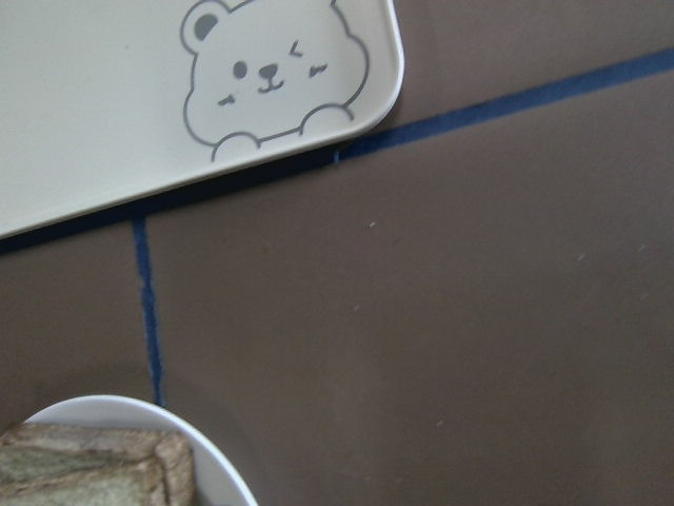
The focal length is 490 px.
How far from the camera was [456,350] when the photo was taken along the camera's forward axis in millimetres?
249

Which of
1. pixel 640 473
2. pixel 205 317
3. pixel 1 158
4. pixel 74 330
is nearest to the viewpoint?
pixel 640 473

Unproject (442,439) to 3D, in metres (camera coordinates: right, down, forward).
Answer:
(0.053, 0.095, 0.247)

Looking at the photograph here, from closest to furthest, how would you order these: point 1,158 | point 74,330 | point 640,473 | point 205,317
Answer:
point 640,473
point 205,317
point 74,330
point 1,158

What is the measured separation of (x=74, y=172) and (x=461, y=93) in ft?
0.798

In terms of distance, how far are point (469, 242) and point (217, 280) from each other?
0.468 ft

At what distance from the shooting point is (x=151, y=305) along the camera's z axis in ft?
0.962

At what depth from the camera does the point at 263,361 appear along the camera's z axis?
0.272 meters

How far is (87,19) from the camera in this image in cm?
32.2

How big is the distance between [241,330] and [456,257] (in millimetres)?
126

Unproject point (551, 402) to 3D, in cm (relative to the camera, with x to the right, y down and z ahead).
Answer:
(10.3, 7.3, 23.6)

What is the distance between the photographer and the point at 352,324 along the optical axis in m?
0.262

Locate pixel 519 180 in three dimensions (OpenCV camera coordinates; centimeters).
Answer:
(9.2, -3.6, 24.7)

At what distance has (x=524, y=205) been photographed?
246 mm

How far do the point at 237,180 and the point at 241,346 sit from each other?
9.5cm

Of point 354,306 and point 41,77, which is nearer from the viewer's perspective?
point 354,306

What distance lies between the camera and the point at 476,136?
0.254m

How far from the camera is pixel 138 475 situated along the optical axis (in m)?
0.237

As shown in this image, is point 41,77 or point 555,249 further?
point 41,77

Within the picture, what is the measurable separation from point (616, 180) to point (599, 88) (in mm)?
48

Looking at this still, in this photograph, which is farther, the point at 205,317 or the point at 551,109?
the point at 205,317

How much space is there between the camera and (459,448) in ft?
0.802

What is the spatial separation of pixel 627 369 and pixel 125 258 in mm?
281
